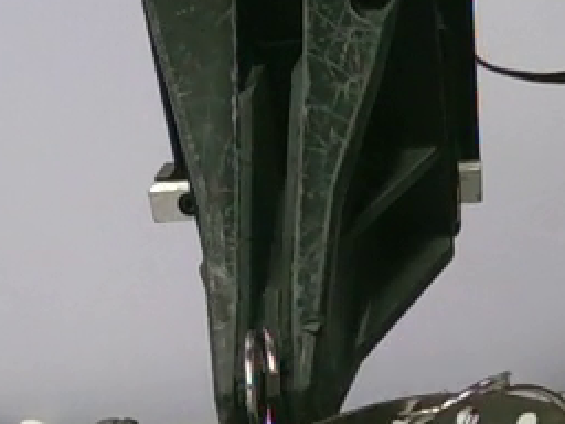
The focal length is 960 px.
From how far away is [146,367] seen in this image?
3.164 feet

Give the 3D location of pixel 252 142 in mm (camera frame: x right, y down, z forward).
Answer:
(-5, -12, 173)

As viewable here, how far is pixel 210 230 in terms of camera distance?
0.17 metres

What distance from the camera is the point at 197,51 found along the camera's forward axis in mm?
181

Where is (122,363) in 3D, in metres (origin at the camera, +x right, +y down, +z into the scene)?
(-0.162, 0.155, 0.971)

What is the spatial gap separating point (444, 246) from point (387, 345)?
679mm

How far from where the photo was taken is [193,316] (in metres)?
0.93

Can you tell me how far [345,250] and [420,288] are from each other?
0.133 ft

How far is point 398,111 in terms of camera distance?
201mm

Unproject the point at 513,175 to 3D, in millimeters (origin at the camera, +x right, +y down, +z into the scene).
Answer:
(191, -29, 791)

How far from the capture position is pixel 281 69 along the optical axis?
195mm

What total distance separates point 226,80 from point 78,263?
791mm

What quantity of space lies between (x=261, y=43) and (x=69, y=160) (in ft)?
2.43

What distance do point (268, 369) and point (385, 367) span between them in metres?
0.75

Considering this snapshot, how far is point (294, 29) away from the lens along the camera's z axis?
0.20 metres

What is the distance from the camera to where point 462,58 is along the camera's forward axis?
0.21 metres

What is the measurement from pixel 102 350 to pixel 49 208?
0.505 feet

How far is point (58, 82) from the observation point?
2.891 ft
